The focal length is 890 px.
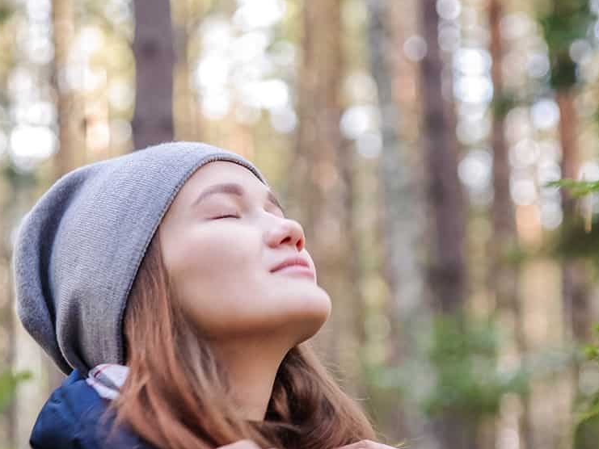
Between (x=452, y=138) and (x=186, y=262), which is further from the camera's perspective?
(x=452, y=138)

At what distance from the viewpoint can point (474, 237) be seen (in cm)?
2521

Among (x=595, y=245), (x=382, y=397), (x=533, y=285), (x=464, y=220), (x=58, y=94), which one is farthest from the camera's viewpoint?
(x=533, y=285)

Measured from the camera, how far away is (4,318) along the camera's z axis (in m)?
22.4

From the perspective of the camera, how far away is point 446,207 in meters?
10.1

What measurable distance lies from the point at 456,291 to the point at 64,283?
8.06 metres

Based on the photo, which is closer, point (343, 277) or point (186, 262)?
point (186, 262)

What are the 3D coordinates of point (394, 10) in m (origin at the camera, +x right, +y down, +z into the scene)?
(2.14, -4.87, 20.89)

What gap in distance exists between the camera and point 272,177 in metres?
30.5

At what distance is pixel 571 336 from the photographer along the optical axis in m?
14.6

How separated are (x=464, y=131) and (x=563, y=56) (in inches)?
531

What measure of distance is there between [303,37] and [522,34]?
22.6 feet

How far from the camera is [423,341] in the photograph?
10.2 meters

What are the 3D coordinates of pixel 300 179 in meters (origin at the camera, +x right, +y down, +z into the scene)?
(0.01, -1.09, 21.91)

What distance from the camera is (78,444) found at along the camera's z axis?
5.79 feet

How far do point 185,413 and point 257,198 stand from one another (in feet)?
2.04

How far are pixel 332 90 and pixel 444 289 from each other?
9.99 meters

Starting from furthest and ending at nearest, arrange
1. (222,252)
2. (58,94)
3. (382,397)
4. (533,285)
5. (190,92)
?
1. (533,285)
2. (190,92)
3. (58,94)
4. (382,397)
5. (222,252)

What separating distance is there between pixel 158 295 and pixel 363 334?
19.2 meters

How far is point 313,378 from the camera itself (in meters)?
2.37

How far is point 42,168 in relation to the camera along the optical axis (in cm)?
2292

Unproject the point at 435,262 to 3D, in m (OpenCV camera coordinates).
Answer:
(1.53, 0.44, 10.21)

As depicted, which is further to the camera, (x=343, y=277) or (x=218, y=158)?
(x=343, y=277)
